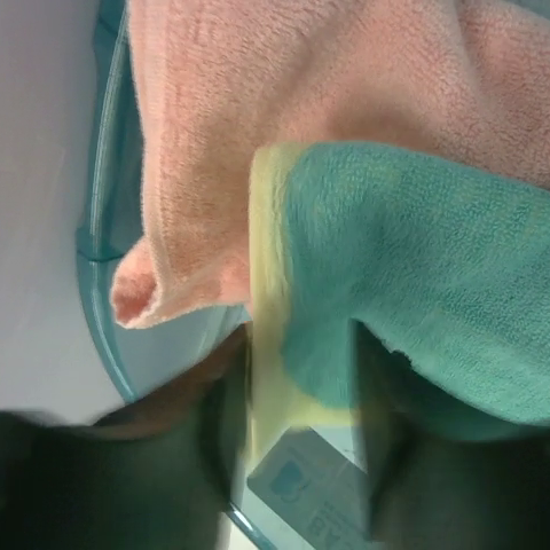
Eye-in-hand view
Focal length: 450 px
The side of the gripper that the towel at (484, 85) is on is the right.
Measured along the approach axis, the fingertips are short of the towel at (484, 85) by 4.0 centimeters.
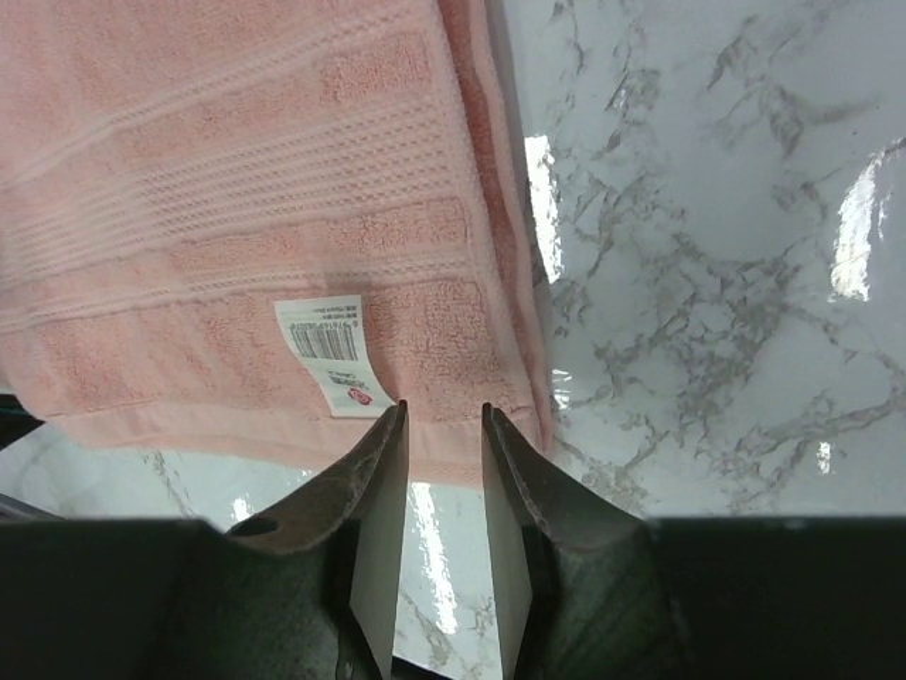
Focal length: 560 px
The side of the gripper that the towel at (215, 162) is on is the left.
Measured along the approach axis, the fingertips are short of the small white tag at (322, 329) by 3.6 centimeters.
